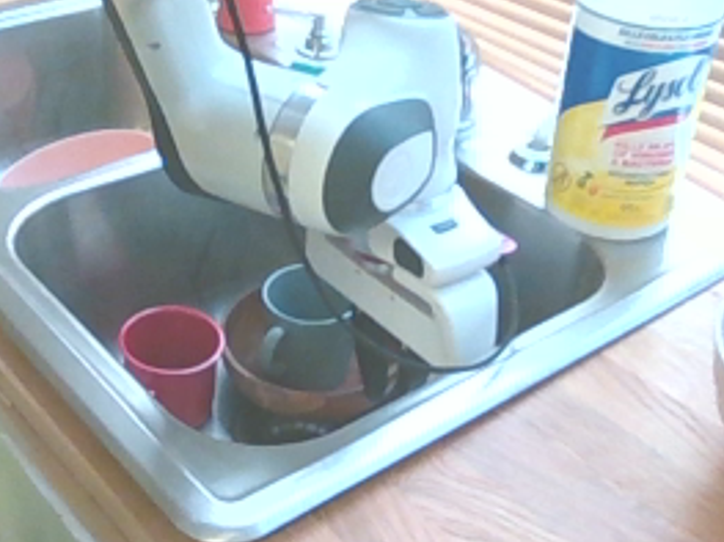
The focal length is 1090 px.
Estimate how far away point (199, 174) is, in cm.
71.1
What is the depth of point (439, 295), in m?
0.745
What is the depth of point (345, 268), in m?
0.862
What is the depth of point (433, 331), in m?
0.777
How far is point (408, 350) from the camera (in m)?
0.831
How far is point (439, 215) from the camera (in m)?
0.760
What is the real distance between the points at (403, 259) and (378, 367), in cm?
16.6
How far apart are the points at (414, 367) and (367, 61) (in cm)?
27.1
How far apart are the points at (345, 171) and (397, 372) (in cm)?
25.5
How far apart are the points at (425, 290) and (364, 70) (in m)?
0.165
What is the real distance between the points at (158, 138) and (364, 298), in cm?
22.6
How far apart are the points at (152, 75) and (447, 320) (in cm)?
25.9
